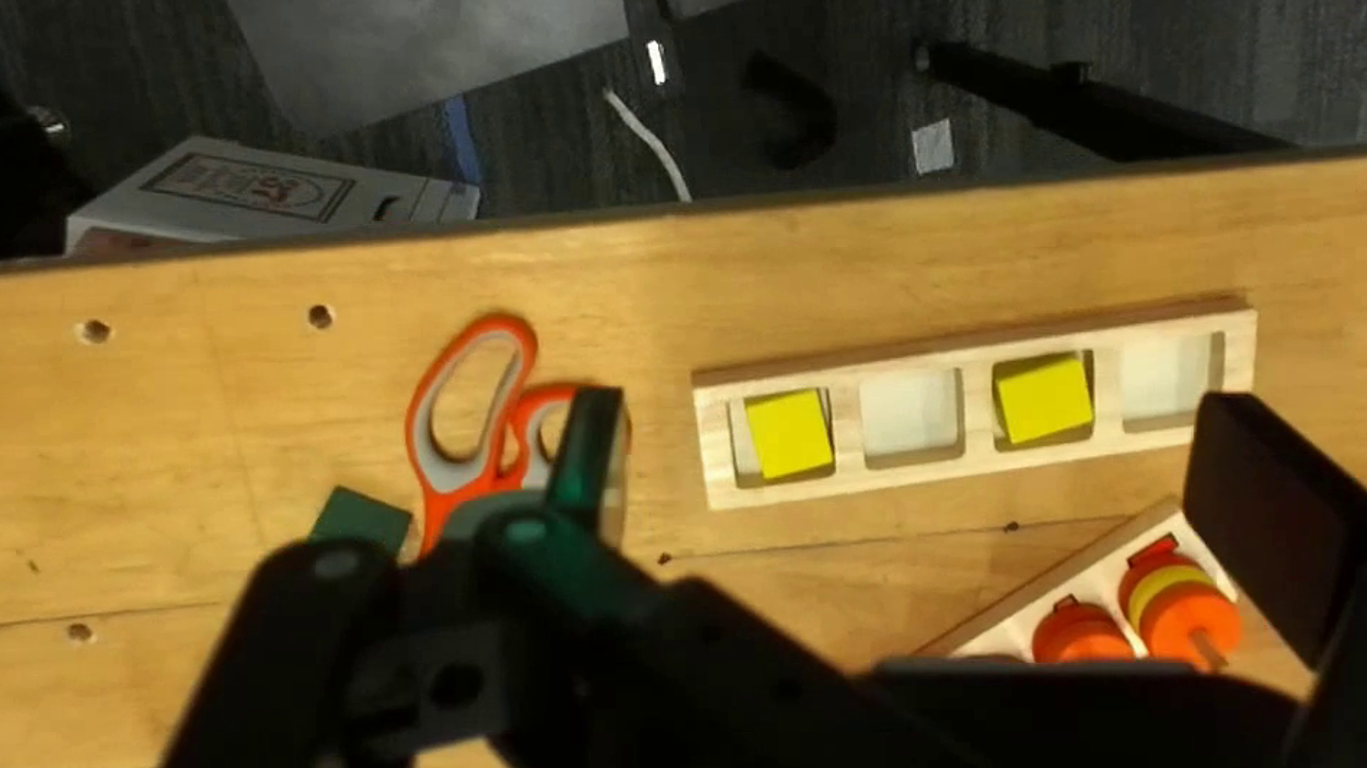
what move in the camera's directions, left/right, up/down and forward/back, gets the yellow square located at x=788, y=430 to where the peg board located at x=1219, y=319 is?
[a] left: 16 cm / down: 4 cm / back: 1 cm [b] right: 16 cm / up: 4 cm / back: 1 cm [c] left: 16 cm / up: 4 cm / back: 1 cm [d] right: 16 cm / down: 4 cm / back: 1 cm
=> b
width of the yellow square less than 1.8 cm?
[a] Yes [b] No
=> b
